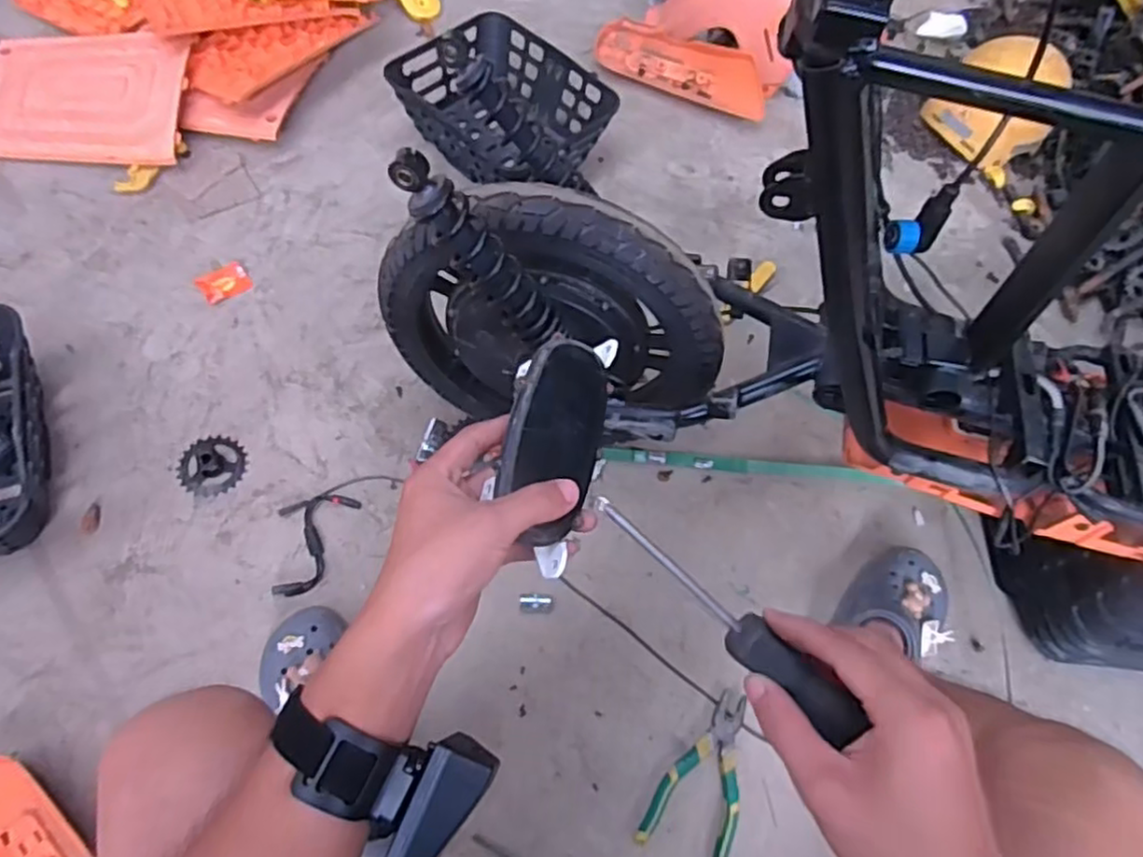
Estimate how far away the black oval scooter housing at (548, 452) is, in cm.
40.8
